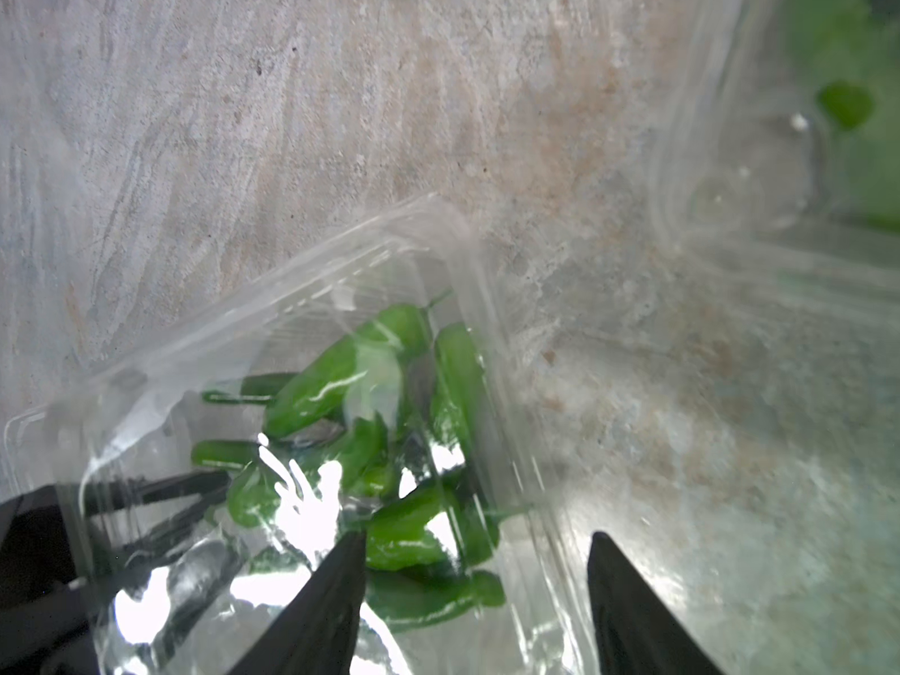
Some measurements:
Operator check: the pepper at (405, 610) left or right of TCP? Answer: left
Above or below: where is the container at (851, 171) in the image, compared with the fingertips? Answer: above
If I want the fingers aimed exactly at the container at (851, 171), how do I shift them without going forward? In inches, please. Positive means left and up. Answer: -4.0, 3.1
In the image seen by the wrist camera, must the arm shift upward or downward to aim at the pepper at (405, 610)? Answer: down
